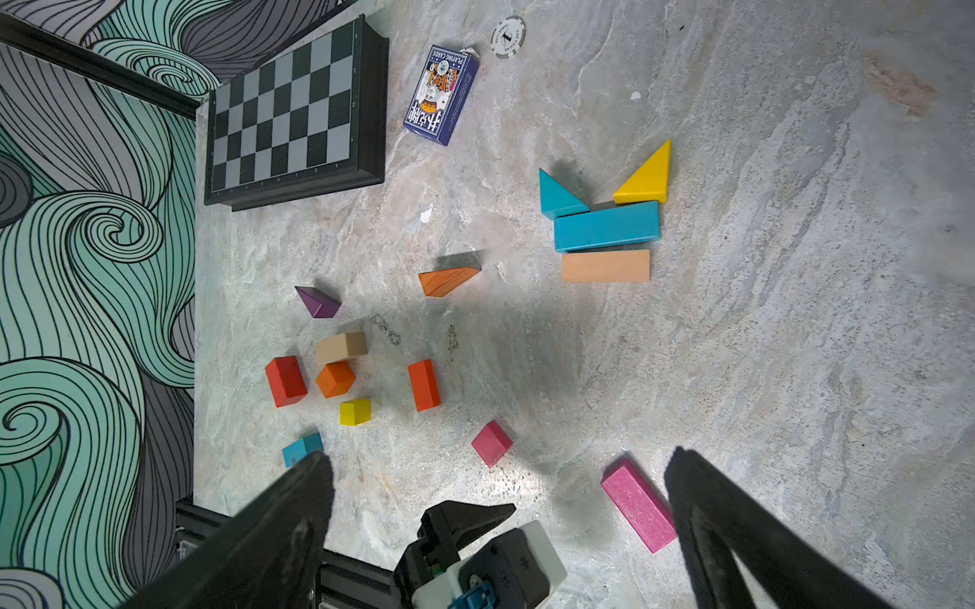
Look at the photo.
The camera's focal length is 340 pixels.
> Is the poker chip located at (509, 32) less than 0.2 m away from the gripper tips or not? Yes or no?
no
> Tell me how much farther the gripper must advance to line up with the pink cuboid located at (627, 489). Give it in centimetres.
12.8 cm
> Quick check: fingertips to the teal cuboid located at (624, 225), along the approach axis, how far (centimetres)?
22.9 cm
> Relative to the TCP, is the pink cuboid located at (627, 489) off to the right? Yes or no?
yes
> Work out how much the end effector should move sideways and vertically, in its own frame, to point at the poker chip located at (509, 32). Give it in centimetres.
right by 1.1 cm, up by 16.5 cm
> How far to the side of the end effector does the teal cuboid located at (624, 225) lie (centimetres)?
right by 10.8 cm
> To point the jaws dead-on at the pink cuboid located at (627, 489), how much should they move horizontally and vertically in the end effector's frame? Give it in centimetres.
right by 10.8 cm, down by 16.9 cm
